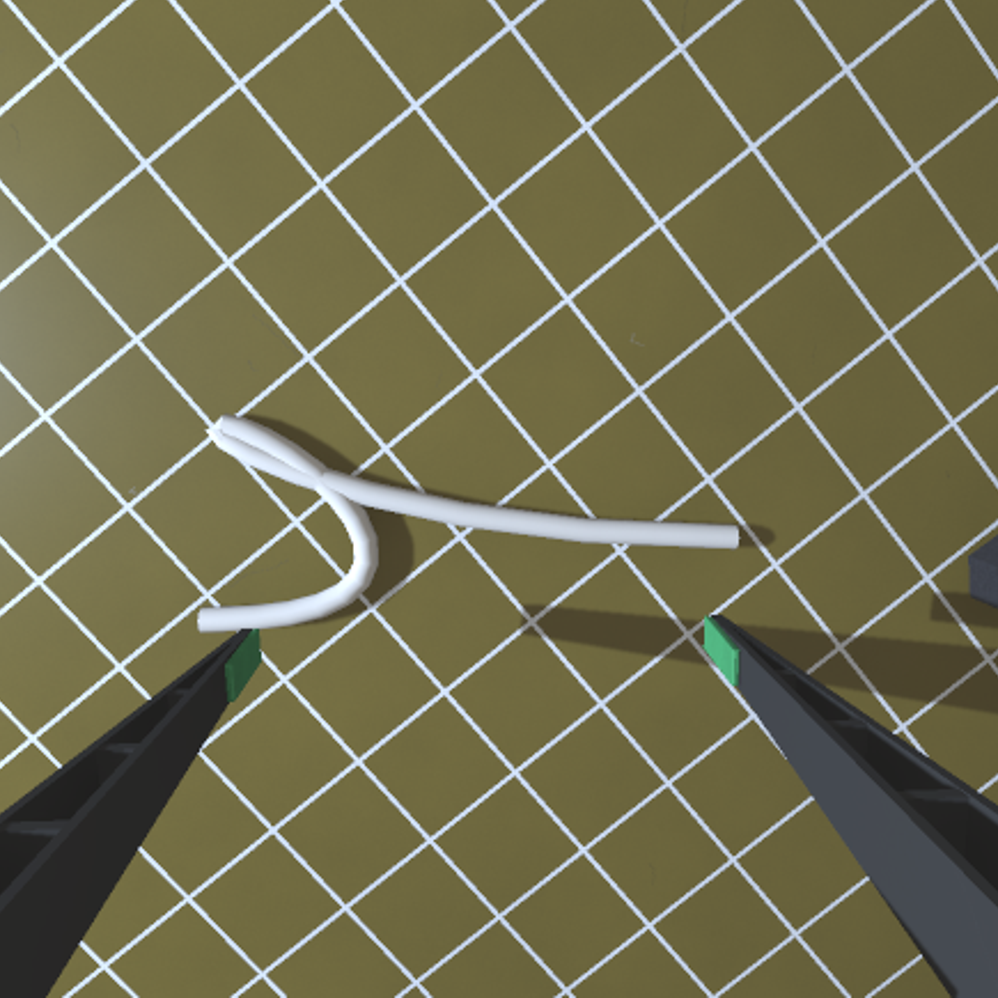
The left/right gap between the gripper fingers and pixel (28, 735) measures 11.4 centimetres left.
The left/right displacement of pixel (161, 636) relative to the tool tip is 8.0 centimetres left.
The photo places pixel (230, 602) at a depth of 17.7 centimetres.
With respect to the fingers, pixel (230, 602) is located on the left.
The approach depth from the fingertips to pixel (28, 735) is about 3.0 centimetres.
